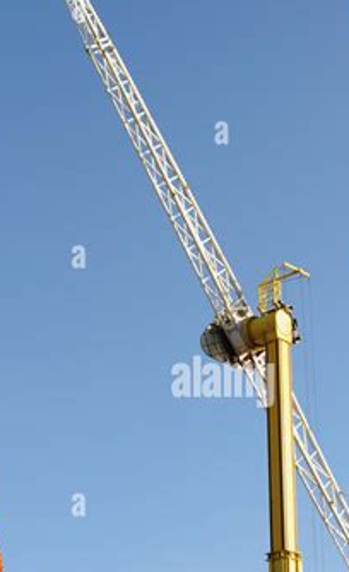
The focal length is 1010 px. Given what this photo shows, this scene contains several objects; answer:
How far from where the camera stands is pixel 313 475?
170 ft

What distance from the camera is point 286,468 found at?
33882mm

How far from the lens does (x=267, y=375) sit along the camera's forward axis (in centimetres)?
3811

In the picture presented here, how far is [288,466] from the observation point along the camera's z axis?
111 ft

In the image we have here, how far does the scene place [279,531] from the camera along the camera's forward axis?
32.5 meters

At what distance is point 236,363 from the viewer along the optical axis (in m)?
43.2

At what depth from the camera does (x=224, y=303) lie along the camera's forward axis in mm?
45865

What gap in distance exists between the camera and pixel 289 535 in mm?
32313
